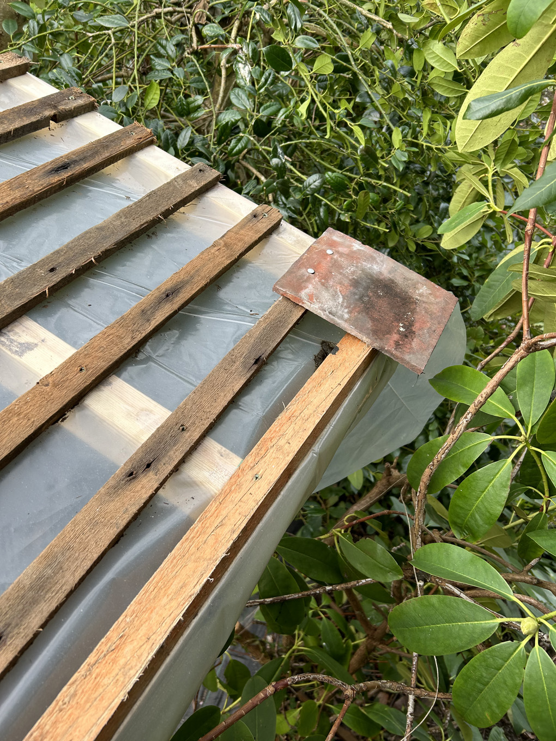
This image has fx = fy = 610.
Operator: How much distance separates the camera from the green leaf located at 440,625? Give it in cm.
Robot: 73.1 cm from the camera.
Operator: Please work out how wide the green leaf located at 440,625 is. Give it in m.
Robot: Approximately 0.072 m.
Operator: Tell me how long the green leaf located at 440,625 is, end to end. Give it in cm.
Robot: Looks like 13.0 cm.
